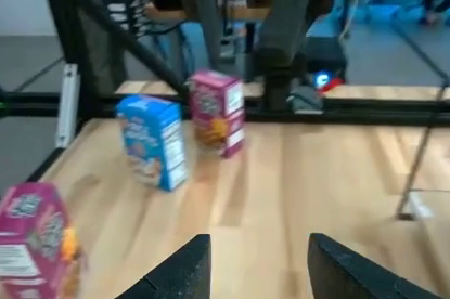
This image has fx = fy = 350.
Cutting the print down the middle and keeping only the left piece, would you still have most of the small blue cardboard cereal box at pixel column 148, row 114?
yes
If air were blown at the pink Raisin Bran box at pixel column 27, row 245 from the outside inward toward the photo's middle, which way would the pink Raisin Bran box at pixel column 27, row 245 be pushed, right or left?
right
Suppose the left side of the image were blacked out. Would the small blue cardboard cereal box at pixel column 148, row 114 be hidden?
yes
